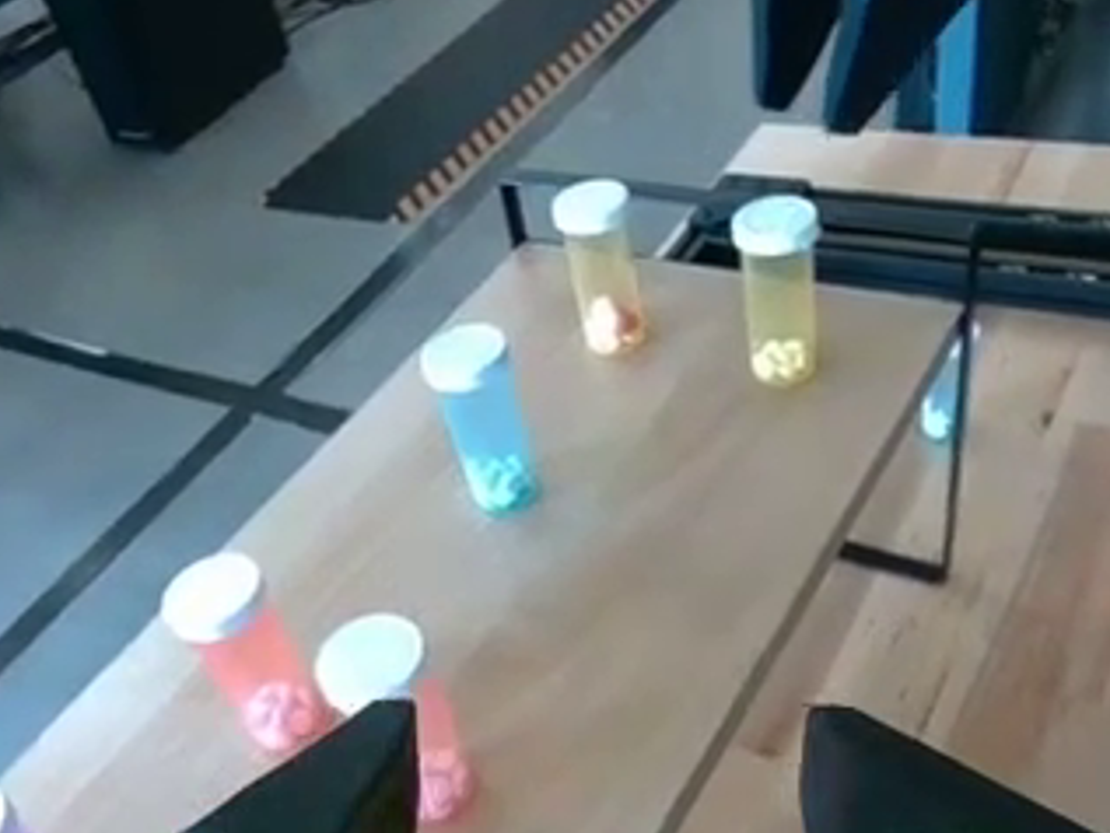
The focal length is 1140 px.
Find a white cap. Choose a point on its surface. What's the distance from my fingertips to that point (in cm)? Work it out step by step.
Where the fingertips would meet: pixel (634, 760), depth ≈ 11.0 cm
White cap: pixel (369, 659), depth ≈ 27.1 cm
Forward = object depth − fingertip depth = 27.1 − 11.0 = 16.1 cm
Right of the fingertips ≈ -4.8 cm
Down from the fingertips ≈ 0.4 cm
Straight-line distance = √(forward² + right² + down²) = √(16.1² + (-4.8)² + 0.4²) = 16.8 cm
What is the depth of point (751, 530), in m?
0.356
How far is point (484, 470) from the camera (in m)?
0.380
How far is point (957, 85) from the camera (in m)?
1.542
